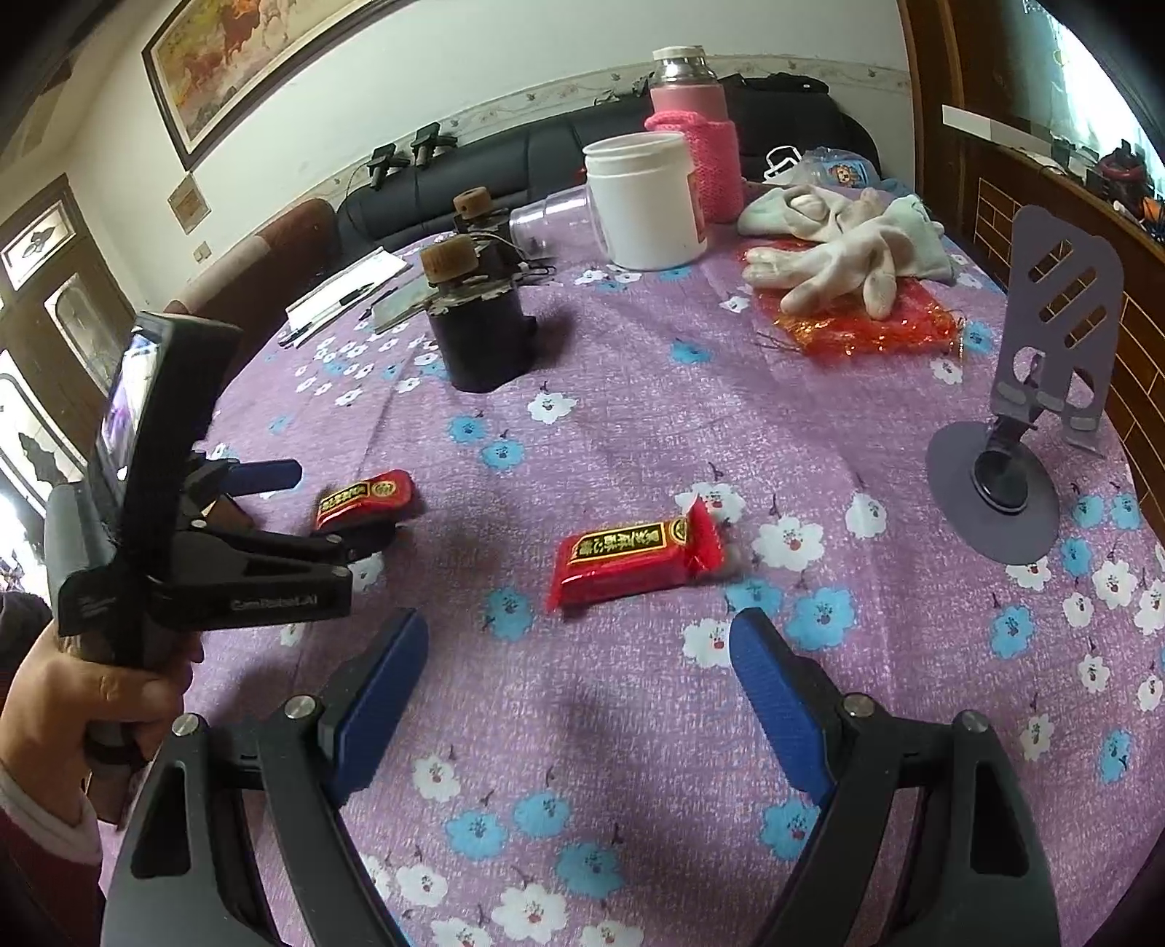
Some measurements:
**Question:** Would the red packet at (609,564) need a longer hook than the white jar to pull it in to the camera?
**Answer:** no

**Question:** To crop the white jar out of the photo while keeping the red packet at (609,564), which edge should you trim from: top or bottom?
**Answer:** top

